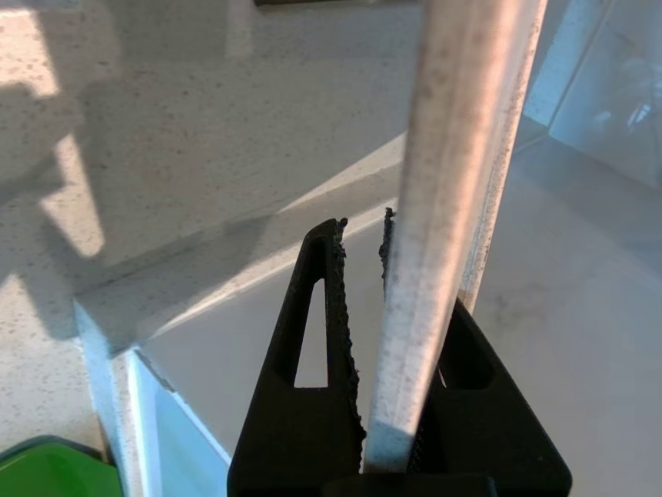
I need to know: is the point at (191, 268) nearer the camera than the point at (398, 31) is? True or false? True
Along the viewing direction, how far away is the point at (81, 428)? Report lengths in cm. About 36.2 centimetres
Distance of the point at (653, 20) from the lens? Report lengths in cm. About 55.6 centimetres
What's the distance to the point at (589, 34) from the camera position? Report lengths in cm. About 59.8 centimetres
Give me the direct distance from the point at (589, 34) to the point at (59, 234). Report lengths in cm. About 61.5 centimetres
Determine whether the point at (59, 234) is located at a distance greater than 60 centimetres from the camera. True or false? False
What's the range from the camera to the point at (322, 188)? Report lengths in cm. About 42.6 centimetres
